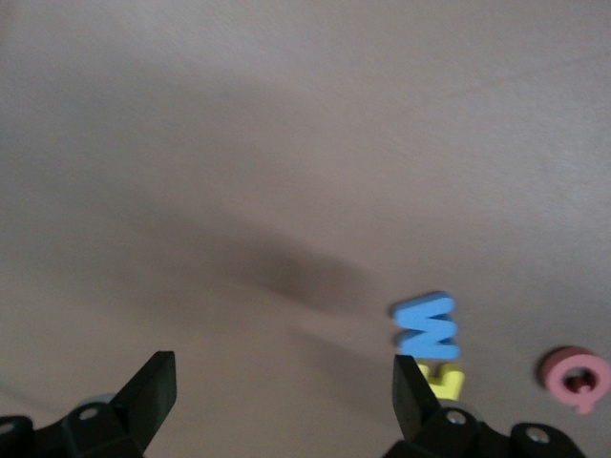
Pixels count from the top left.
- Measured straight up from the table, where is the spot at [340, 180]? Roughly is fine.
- 0.00 meters
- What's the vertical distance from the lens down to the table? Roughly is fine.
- 0.20 meters
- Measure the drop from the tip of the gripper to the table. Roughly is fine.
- 0.06 meters
